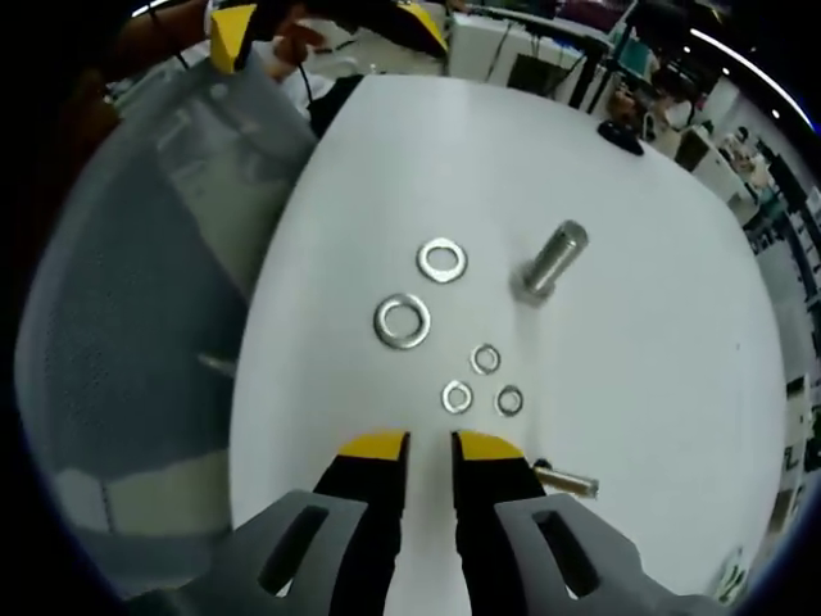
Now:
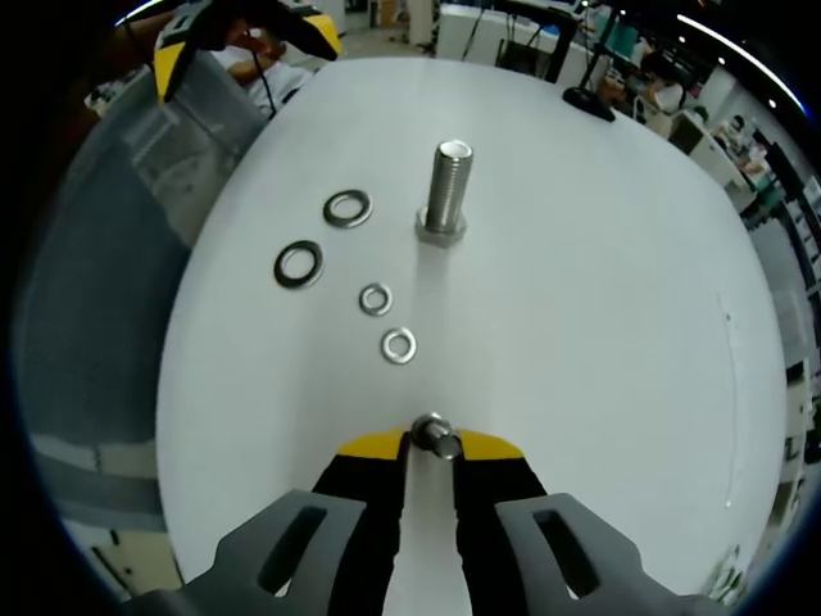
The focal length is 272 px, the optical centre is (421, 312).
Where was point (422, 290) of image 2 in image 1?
[521, 349]
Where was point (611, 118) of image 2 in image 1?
[640, 152]
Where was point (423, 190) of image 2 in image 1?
[508, 244]
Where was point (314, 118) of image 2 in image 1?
[372, 143]
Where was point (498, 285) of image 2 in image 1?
[577, 341]
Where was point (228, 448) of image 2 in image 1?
hidden
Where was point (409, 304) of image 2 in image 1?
[512, 363]
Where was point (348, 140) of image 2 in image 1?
[419, 176]
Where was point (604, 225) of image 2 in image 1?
[647, 274]
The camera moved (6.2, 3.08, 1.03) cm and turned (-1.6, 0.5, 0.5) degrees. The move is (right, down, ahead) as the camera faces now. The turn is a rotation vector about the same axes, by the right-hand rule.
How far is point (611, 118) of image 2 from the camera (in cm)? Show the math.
Same point in image 1: (640, 152)
Lens distortion: too large to triangulate
Depth ~ 28.9 cm
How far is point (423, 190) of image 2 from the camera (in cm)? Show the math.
Same point in image 1: (508, 244)
Lens distortion: too large to triangulate
Depth ~ 18.4 cm
